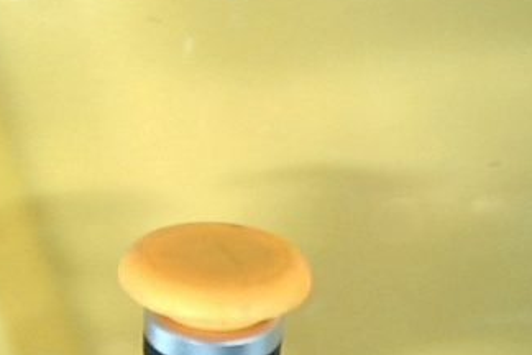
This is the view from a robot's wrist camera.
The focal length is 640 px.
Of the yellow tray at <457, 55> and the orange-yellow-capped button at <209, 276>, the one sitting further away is the yellow tray.
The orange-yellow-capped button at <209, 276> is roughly 3.9 centimeters across.
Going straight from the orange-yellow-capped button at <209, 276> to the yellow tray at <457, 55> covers 10.7 centimeters.
